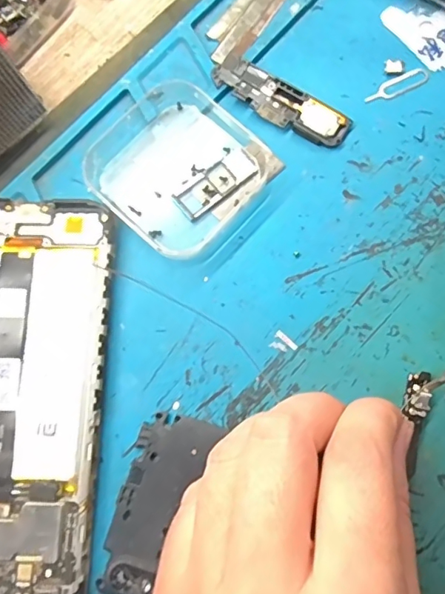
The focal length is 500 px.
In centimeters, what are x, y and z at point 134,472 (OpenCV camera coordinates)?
(-3.3, 6.7, 20.0)

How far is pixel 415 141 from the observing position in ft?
0.706

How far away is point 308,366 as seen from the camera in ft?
0.663

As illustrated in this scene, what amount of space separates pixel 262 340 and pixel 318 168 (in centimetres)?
8.1

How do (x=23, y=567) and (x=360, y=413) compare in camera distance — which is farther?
(x=23, y=567)

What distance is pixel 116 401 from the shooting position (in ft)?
0.683

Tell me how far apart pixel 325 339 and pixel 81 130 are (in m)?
0.145

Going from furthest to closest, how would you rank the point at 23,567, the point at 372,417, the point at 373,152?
the point at 373,152 > the point at 23,567 > the point at 372,417

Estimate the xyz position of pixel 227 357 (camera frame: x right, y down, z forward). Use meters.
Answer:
(0.003, 0.024, 0.206)

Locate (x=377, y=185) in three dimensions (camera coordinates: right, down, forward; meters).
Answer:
(0.069, -0.050, 0.213)

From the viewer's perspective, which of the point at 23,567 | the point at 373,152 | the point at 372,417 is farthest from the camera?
the point at 373,152

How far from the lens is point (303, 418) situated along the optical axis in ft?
0.488

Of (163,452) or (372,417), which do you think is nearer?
(372,417)

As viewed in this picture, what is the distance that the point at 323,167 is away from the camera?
21.8 cm

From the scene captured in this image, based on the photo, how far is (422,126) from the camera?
0.708 feet

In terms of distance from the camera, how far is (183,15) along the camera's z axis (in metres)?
0.240

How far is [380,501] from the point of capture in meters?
0.131

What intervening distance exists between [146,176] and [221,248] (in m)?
0.046

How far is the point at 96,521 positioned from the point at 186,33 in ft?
0.702

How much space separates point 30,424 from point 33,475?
19mm

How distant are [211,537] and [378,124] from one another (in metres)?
0.180

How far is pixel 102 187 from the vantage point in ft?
0.724

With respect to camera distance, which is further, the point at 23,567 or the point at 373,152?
the point at 373,152
